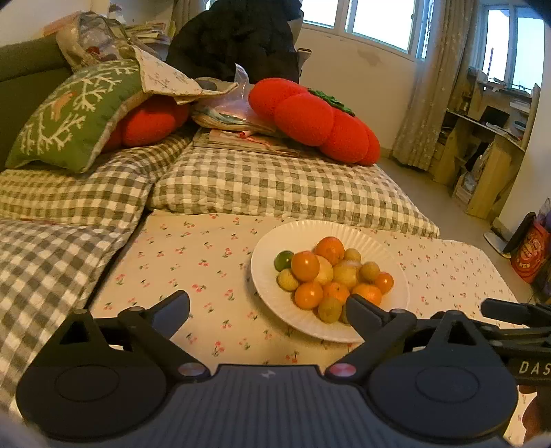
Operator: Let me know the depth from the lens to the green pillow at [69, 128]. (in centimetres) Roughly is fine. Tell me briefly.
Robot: Looks like 33 cm.
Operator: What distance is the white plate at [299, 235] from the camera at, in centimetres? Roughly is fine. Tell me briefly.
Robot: Depth: 38 cm.
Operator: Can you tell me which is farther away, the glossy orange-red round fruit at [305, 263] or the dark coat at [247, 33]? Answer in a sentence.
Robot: My answer is the dark coat.
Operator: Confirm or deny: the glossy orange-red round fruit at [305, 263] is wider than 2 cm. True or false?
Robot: true
